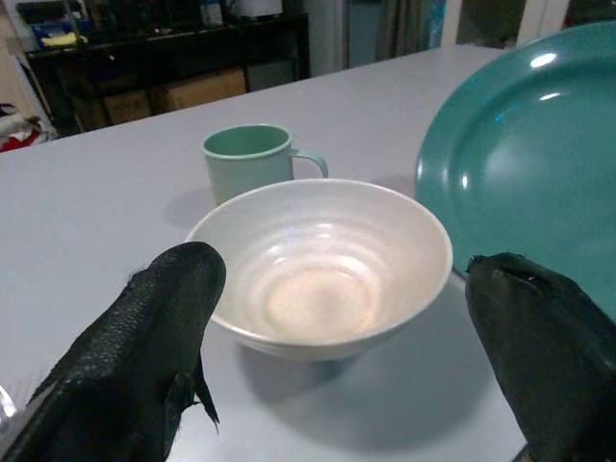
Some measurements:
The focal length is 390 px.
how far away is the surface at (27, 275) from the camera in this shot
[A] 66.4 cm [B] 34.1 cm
B
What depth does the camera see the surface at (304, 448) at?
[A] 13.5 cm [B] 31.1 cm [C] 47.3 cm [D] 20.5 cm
D
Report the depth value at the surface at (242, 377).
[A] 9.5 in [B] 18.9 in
A
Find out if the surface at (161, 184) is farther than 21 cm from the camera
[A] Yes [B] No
A
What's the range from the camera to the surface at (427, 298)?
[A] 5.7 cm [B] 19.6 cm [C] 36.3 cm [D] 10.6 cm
B
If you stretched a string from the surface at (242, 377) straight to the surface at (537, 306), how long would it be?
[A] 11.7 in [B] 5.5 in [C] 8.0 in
C
